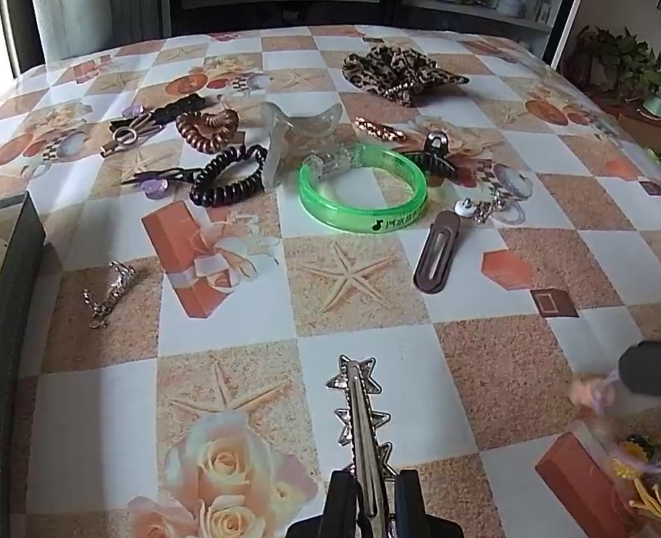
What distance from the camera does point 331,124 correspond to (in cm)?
28.7

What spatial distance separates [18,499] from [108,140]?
10.87 inches

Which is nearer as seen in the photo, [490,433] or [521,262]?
[490,433]

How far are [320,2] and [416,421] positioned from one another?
97.8 cm

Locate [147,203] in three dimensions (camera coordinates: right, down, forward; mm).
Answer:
(-113, -45, 260)

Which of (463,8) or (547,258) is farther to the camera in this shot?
(463,8)

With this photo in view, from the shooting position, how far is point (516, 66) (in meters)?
0.483

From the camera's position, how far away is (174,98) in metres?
0.374

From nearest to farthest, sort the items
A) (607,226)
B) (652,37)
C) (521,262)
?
(521,262) → (607,226) → (652,37)

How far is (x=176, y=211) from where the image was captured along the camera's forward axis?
0.254 m

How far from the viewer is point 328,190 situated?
27.2cm

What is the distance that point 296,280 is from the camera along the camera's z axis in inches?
8.59

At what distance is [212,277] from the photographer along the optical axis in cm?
21.8

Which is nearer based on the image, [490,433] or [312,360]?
[490,433]

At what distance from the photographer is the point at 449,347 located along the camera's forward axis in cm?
19.5

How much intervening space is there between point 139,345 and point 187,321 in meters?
0.025

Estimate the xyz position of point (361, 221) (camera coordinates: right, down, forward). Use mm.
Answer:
(16, -25, 239)

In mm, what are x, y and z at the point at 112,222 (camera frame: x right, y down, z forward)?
(-132, -34, 248)

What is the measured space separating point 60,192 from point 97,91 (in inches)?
7.58

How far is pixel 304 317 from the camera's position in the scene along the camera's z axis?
0.203 m

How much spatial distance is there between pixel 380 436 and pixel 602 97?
60.15 inches

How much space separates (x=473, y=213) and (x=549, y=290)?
6.6 centimetres

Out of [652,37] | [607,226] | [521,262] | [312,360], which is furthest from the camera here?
[652,37]
